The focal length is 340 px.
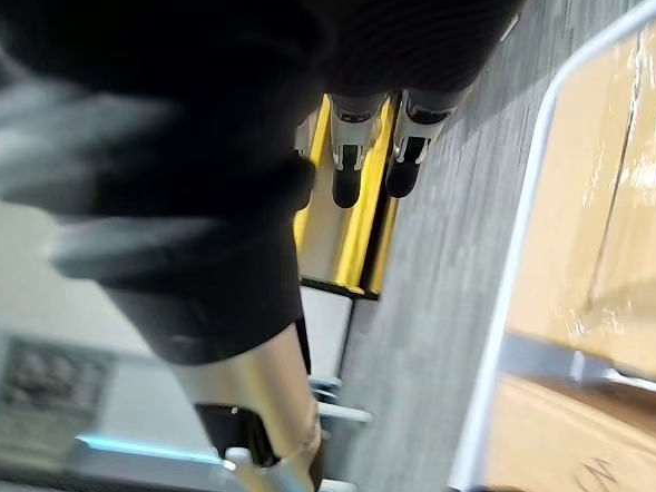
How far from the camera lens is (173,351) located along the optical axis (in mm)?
69

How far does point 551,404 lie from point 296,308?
8.38 inches

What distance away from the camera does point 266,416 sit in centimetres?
8.7

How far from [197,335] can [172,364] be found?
1.4 cm

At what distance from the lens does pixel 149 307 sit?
0.060 metres

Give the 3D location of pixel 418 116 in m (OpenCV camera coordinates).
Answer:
(0.030, -0.043, 0.115)

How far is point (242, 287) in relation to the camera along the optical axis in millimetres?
63

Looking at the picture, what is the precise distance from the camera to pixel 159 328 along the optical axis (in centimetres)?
6.4

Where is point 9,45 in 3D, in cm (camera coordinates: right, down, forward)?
(-3.7, -2.4, 3.9)

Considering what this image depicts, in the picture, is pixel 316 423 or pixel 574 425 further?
pixel 574 425

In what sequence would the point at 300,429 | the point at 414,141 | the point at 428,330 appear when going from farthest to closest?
the point at 428,330 → the point at 414,141 → the point at 300,429

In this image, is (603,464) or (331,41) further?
(603,464)

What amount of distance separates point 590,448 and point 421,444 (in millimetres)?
1135

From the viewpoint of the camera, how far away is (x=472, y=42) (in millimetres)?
64

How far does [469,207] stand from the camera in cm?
126.1

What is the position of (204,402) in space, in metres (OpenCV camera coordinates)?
(-0.030, 0.038, 0.081)

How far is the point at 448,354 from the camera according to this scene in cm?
114.0

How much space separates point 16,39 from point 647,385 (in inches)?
11.15

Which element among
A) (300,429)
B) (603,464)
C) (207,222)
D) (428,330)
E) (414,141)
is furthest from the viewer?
(428,330)

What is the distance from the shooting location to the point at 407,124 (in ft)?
0.408

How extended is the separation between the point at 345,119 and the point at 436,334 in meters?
1.252

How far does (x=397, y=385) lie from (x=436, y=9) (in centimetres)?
154.7

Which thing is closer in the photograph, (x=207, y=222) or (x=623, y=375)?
(x=207, y=222)
